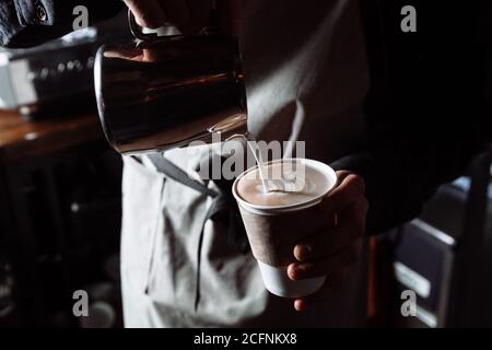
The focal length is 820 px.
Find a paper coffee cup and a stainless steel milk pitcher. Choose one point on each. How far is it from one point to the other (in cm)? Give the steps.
Paper coffee cup: pixel (282, 232), depth ≈ 63.2 cm
Stainless steel milk pitcher: pixel (170, 91), depth ≈ 61.8 cm
Gap across the image ≈ 13.7 cm
Depth gap = 63.2 − 61.8 = 1.4 cm
Distance = √(gap across the image² + depth gap²) = √(13.7² + 1.4²) = 13.8 cm
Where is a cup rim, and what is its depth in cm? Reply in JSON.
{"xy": [287, 207], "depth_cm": 61.6}
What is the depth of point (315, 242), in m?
0.638
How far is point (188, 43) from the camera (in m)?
0.630
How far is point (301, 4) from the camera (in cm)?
76.3
